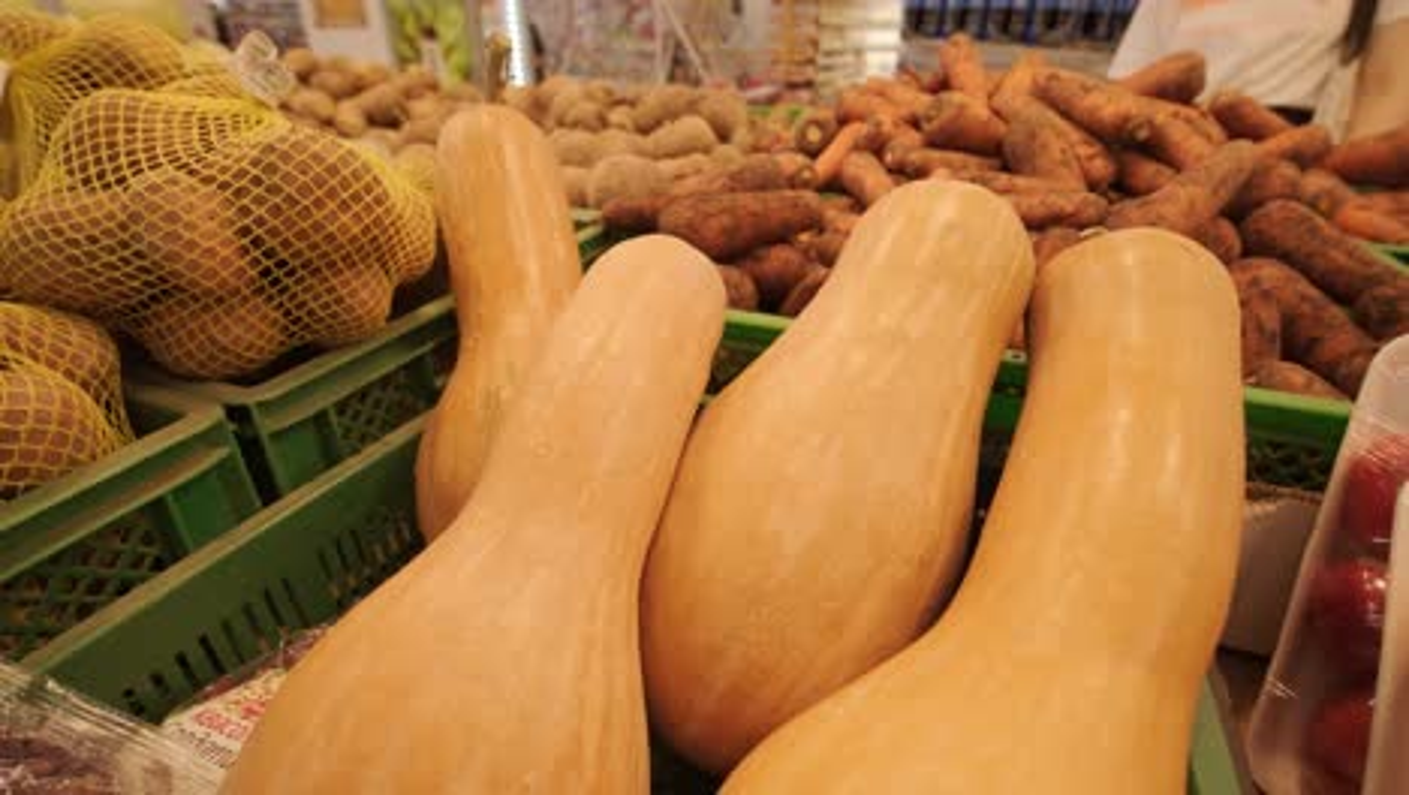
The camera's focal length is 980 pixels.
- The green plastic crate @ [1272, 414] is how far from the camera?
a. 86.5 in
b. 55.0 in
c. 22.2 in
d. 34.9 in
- c. 22.2 in
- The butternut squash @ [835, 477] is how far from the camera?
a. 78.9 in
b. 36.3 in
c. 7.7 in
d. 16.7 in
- d. 16.7 in
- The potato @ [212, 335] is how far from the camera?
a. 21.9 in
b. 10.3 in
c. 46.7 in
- a. 21.9 in
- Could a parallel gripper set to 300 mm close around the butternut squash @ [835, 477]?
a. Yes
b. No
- a. Yes
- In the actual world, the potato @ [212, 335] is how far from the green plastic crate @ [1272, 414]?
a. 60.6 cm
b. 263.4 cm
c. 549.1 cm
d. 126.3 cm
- a. 60.6 cm
